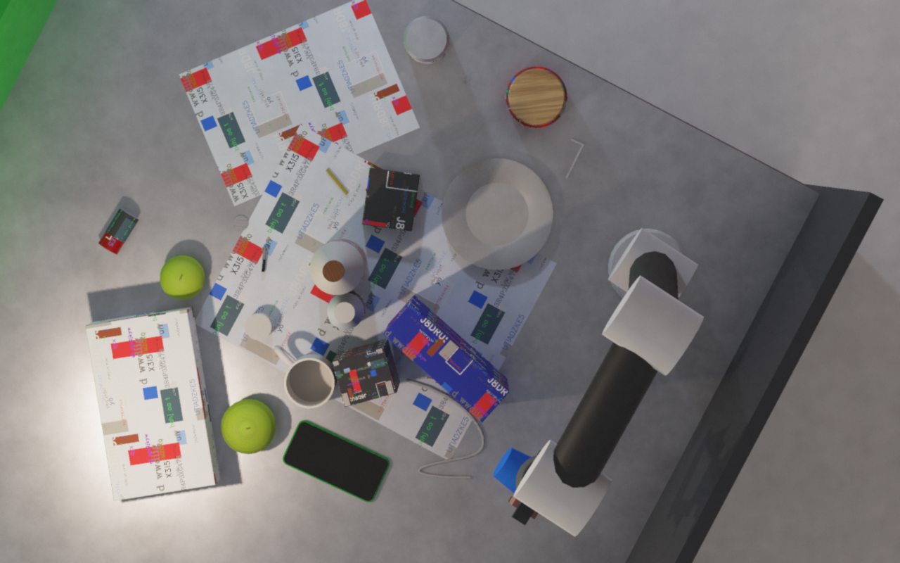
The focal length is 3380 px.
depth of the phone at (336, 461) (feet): 16.4
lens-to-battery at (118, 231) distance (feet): 16.2
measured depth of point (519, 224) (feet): 16.3
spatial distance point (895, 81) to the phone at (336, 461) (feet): 4.1
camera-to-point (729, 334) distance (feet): 16.3
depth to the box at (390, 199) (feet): 16.2
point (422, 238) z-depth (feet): 16.3
